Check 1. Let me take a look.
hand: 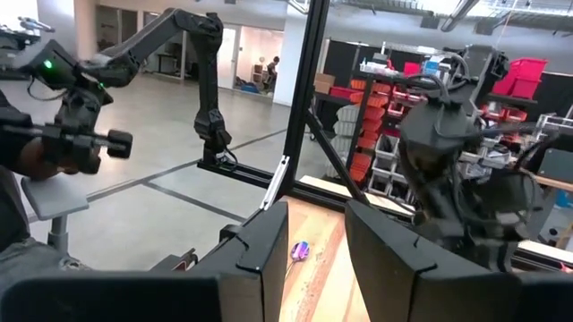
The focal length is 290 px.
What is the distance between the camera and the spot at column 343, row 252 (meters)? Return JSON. {"answer_m": 0.56}
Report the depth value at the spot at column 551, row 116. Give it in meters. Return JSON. {"answer_m": 3.38}
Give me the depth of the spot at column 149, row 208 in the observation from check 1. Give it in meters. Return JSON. {"answer_m": 2.02}
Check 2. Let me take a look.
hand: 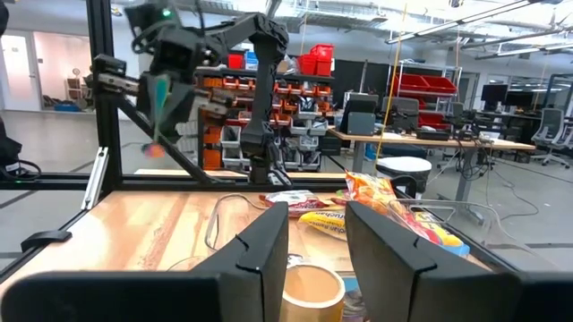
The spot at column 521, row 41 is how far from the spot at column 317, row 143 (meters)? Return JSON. {"answer_m": 5.02}
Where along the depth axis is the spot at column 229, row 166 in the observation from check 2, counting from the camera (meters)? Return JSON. {"answer_m": 2.35}
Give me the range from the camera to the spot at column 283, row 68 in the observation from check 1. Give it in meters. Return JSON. {"answer_m": 4.91}
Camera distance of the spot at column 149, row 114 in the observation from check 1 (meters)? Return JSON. {"answer_m": 4.22}
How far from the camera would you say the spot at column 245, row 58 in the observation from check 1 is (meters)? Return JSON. {"answer_m": 5.10}
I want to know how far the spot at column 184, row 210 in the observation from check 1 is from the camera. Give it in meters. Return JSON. {"answer_m": 2.07}
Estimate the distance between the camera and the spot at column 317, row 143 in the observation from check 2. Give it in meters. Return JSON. {"answer_m": 2.27}
